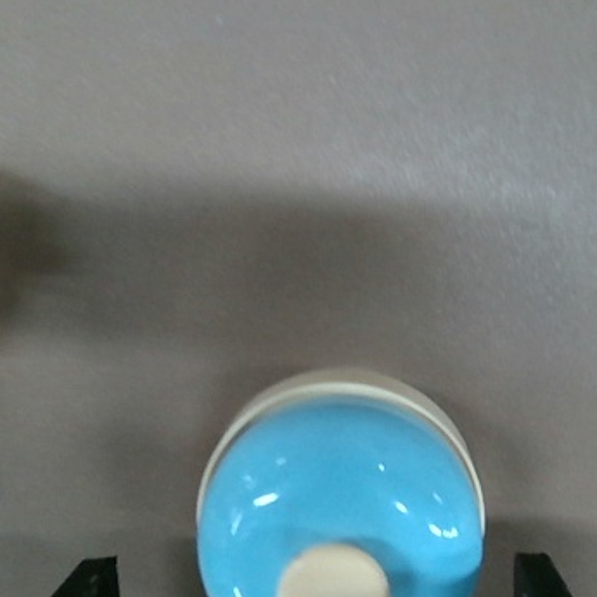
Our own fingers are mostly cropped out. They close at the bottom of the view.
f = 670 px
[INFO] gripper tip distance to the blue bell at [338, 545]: 2 in
